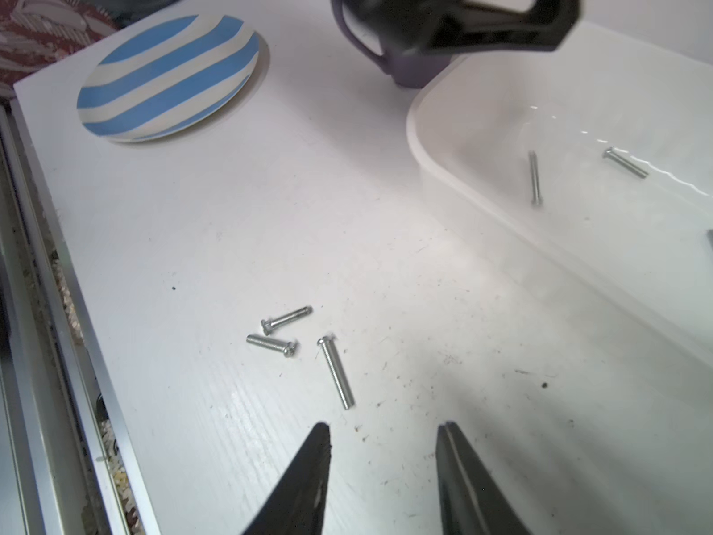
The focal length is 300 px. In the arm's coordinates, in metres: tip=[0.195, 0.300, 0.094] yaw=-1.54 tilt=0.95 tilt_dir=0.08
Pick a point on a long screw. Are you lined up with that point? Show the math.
Long screw: at (325, 341)
Where the gripper would land, going straight down: (393, 436)
Error right in the picture ≈ -0.043 m
Error up in the picture ≈ 0.049 m
Picture right, in the arm's axes = (cos(yaw), sin(yaw)) = (cos(-1.54), sin(-1.54)) = (0.031, -1.000)
Picture up, in the arm's axes = (-sin(yaw), cos(yaw)) = (1.000, 0.031)
Move = error right × picture right + error up × picture up = -0.043 × (0.031, -1.000) + 0.049 × (1.000, 0.031) = (0.048, 0.045) m
Target = tip + move = (0.195, 0.300) + (0.048, 0.045) = (0.243, 0.345) m
Distance to move = √(0.048² + 0.045²) = 0.066 m
Lined up (within 0.02 m)? 0.066 ≥ 0.02, so no
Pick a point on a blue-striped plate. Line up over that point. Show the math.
Blue-striped plate: at (176, 71)
Where the gripper would land, going straight down: (393, 436)
Error right in the picture ≈ -0.239 m
Error up in the picture ≈ 0.335 m
Picture right, in the arm's axes = (cos(yaw), sin(yaw)) = (cos(-1.54), sin(-1.54)) = (0.031, -1.000)
Picture up, in the arm's axes = (-sin(yaw), cos(yaw)) = (1.000, 0.031)
Move = error right × picture right + error up × picture up = -0.239 × (0.031, -1.000) + 0.335 × (1.000, 0.031) = (0.328, 0.249) m
Target = tip + move = (0.195, 0.300) + (0.328, 0.249) = (0.523, 0.549) m
Distance to move = √(0.328² + 0.249²) = 0.412 m
Lined up before moving (within 0.02 m)? 0.412 ≥ 0.02, so no
